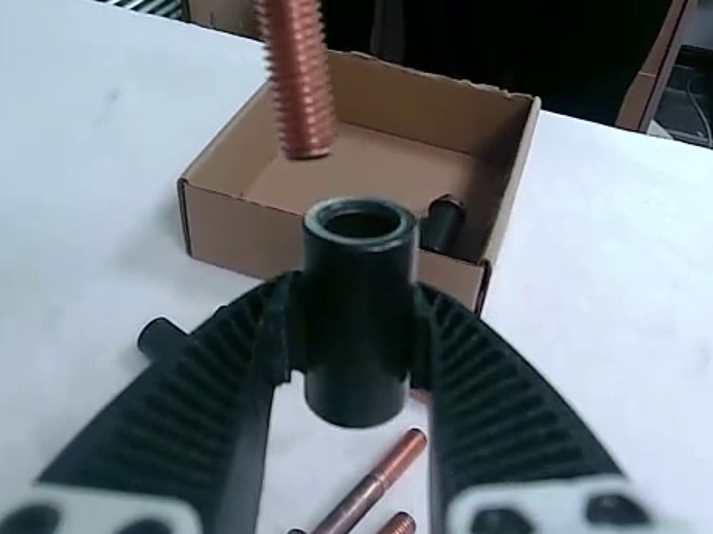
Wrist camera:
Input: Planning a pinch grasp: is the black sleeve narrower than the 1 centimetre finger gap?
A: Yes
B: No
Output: B
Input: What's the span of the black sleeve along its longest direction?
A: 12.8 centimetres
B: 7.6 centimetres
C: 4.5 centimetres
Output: C
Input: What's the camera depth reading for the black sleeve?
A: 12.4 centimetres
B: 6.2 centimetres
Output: A
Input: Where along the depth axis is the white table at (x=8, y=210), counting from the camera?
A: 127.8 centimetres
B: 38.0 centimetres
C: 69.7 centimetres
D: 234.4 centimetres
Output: B
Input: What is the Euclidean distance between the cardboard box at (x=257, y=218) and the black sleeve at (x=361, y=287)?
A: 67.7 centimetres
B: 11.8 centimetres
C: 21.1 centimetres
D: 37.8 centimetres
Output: C
